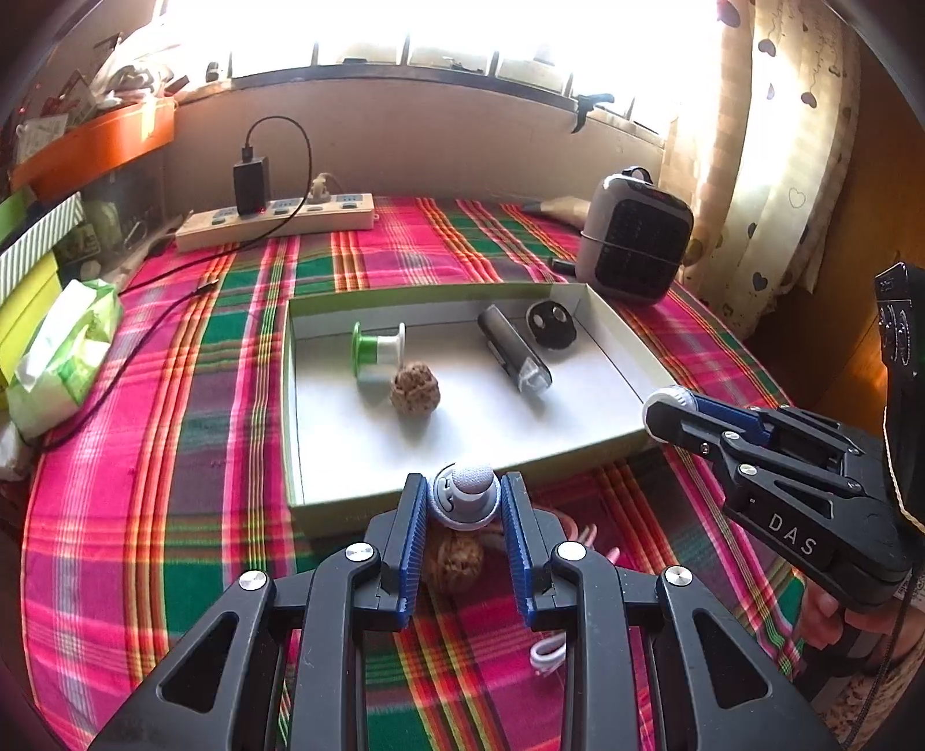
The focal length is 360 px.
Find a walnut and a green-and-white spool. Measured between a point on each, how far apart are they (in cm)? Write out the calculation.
Walnut: pixel (415, 392), depth ≈ 18.3 cm
Green-and-white spool: pixel (374, 356), depth ≈ 20.2 cm
Difference across the image ≈ 3.4 cm
Depth difference = 20.2 − 18.3 = 1.9 cm
Total distance = √(difference across the image² + depth difference²) = √(3.4² + 1.9²) = 3.9 cm
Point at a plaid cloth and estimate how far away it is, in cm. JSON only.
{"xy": [165, 499], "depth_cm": 13.6}
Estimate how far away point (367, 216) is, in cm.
36.4
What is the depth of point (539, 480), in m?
0.174
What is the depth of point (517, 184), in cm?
53.1
